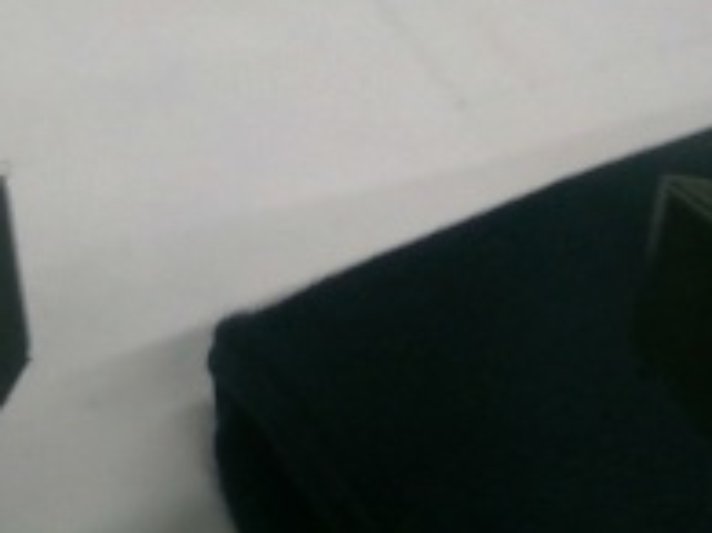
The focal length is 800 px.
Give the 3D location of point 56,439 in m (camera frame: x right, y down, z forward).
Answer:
(-0.054, 0.031, 0.138)

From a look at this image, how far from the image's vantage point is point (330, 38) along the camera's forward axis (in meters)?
0.223

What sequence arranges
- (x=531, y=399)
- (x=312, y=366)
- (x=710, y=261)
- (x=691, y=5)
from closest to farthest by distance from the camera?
1. (x=710, y=261)
2. (x=312, y=366)
3. (x=531, y=399)
4. (x=691, y=5)

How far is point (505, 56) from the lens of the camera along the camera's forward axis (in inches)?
9.59

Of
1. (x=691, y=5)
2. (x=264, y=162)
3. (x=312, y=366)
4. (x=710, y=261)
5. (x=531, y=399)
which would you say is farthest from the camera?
(x=691, y=5)

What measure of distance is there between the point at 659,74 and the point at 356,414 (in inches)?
7.37

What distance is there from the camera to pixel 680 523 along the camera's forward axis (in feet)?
0.535

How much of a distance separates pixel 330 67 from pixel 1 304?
14.0cm

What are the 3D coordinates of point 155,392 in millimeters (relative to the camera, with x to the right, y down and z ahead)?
(-39, 24, 149)

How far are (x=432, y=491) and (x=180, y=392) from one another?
0.169 feet

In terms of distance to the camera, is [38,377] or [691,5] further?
[691,5]

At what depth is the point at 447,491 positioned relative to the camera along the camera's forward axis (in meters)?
0.135

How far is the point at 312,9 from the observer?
22.7cm

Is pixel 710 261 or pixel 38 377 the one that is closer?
pixel 710 261

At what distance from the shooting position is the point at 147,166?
17.8 cm

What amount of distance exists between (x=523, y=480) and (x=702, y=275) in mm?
66

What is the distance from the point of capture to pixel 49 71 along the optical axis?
0.601 ft

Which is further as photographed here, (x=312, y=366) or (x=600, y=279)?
(x=600, y=279)

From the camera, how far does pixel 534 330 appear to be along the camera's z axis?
169 millimetres

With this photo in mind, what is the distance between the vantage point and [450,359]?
0.493 ft

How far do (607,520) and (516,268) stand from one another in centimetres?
5.4

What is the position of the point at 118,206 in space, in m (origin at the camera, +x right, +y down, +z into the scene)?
(-0.052, -0.013, 0.169)

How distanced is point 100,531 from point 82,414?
0.071 feet
